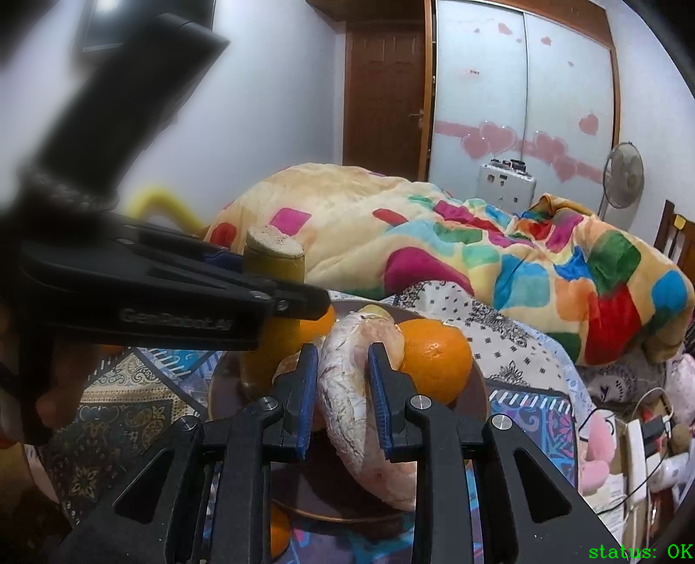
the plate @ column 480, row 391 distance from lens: 16.2 cm
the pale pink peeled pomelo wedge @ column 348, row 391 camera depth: 10.5 cm
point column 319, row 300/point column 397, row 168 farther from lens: point column 397, row 168
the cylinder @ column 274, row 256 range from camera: 12.9 cm
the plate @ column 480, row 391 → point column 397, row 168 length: 262.7 cm
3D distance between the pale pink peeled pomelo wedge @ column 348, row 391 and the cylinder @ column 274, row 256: 7.2 cm
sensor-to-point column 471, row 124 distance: 148.0 cm
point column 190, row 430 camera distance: 6.1 cm
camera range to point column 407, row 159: 233.0 cm
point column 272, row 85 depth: 148.1 cm
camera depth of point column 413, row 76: 186.2 cm
